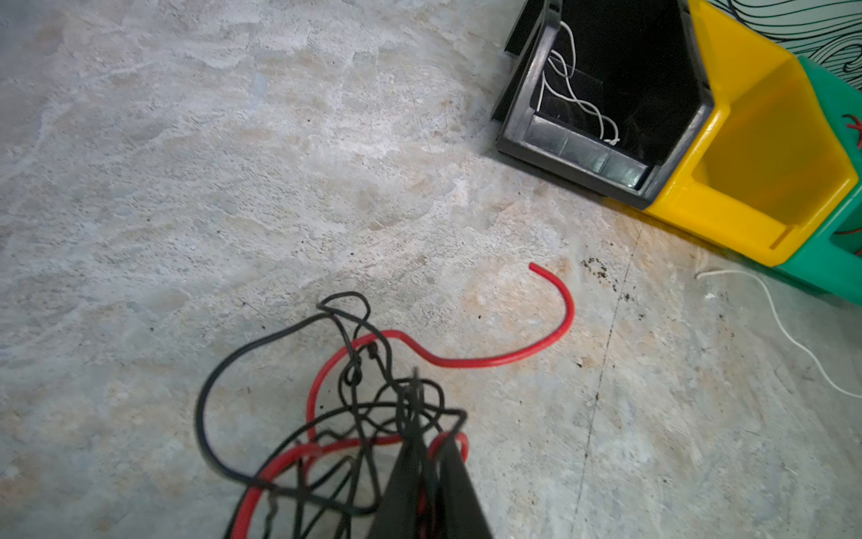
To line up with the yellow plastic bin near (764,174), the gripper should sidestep right.
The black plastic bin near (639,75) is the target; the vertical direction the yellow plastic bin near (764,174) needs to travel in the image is up.
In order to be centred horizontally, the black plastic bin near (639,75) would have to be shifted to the left.
